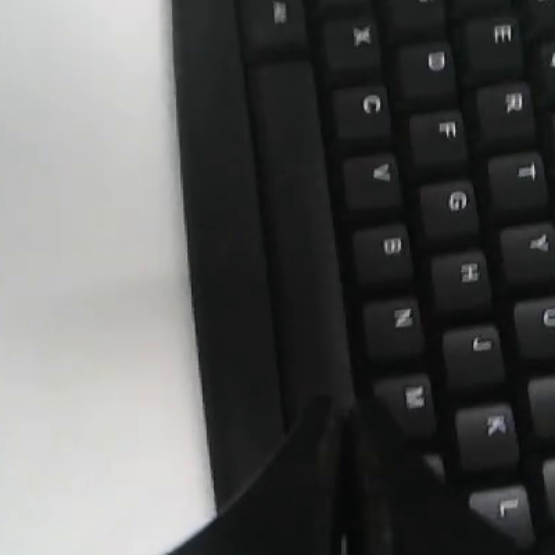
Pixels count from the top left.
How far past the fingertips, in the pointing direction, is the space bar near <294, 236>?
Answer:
6.8 cm
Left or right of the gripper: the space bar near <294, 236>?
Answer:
Left
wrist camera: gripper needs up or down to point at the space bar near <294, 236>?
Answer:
Up
